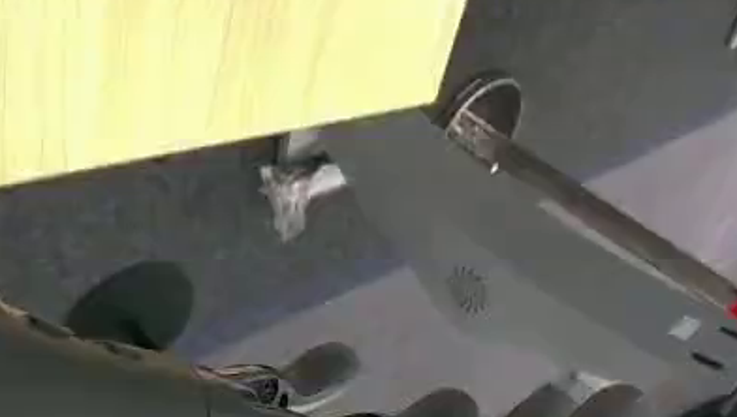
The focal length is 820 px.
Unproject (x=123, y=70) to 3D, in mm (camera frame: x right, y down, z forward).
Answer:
(-119, -68, 415)

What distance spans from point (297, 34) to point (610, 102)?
2.47 meters

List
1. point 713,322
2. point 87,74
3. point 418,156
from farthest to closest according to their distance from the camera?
1. point 418,156
2. point 713,322
3. point 87,74

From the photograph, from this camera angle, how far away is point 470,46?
6.779 feet

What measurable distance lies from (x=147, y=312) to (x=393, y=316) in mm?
933

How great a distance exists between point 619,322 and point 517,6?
1098 millimetres

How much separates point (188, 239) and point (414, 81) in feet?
3.95

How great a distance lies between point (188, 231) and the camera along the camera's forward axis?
1.70 meters

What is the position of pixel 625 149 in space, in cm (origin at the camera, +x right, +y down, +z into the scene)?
(99.8, -23.0, 306.8)

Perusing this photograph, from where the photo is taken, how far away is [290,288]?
6.657 feet

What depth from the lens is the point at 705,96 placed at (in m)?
3.40

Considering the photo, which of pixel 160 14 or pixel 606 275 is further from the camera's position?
pixel 606 275

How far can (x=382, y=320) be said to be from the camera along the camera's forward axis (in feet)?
7.99

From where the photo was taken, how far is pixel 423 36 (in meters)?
0.56

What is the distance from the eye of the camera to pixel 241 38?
454 millimetres

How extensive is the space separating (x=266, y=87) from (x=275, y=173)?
1.23 m

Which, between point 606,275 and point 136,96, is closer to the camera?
point 136,96

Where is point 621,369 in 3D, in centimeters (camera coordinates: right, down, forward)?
(41.0, 26.1, 128.1)

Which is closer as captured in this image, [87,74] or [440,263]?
[87,74]

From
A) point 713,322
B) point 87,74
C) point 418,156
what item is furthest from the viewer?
point 418,156

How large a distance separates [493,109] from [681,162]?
1714mm

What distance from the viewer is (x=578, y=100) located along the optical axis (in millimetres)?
2609

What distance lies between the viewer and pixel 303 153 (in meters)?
1.75
